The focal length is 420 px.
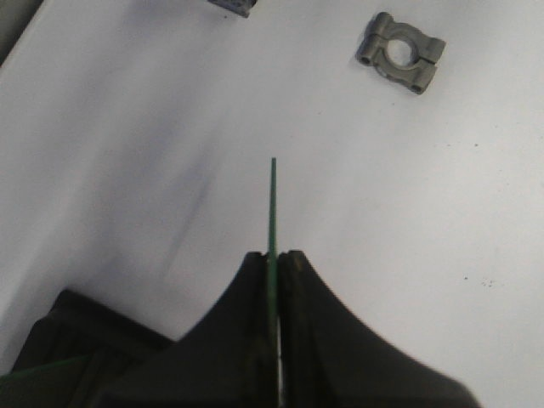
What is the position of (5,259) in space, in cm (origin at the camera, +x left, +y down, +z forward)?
(16.7, 4.7, 26.2)

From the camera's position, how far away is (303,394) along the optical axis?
0.244 ft

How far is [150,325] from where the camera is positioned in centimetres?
26.1

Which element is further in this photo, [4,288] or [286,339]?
[4,288]

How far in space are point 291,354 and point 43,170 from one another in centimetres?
24.6

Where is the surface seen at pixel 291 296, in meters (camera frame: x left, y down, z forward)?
(-0.004, 0.026, 0.096)

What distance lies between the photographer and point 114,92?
11.25 inches

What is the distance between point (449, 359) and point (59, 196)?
272 millimetres

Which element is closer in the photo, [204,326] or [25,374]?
[204,326]

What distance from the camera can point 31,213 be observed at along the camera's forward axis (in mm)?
268

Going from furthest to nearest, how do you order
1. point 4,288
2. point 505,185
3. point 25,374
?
point 505,185
point 4,288
point 25,374

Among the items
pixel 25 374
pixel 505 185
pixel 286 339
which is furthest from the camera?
pixel 505 185

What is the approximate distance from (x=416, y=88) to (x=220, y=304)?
0.822 ft

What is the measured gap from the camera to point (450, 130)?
296 millimetres

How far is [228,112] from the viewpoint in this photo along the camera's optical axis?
0.289m

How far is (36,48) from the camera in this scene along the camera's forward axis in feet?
0.943

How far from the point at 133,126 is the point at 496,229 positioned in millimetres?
256

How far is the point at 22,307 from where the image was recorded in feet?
0.845

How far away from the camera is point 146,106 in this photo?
0.937 feet

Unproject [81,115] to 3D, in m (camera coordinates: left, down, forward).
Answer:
(0.128, -0.047, 0.281)

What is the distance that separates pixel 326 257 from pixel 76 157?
178 millimetres

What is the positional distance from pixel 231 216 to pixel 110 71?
0.130 metres

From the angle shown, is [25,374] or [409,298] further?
[409,298]
